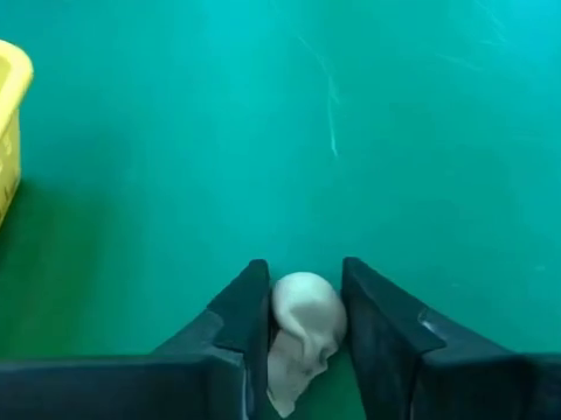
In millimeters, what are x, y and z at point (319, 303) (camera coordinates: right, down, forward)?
(9, 22, 88)

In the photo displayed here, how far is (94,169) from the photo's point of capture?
12.8cm

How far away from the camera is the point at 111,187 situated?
0.126 m

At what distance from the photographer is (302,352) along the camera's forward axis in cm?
8.8

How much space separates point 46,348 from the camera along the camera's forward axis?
10.6 cm

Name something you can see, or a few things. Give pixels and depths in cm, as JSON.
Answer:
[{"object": "cream-white skull trinket", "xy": [302, 333], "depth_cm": 8.6}]

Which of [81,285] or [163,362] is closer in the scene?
[163,362]

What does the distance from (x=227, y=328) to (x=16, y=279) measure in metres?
0.087

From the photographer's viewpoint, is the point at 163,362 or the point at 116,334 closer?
the point at 163,362

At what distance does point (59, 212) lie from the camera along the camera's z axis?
0.403 ft

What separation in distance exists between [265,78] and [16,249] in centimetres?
10.1

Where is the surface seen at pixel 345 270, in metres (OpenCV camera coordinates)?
(0.017, 0.016, 0.100)

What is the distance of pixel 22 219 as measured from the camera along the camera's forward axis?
122mm

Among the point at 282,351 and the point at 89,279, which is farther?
the point at 89,279

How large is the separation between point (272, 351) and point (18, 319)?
0.259 feet

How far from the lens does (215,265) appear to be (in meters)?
0.114

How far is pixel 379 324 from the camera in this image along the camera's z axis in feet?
0.246

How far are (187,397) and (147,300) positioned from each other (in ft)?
0.263
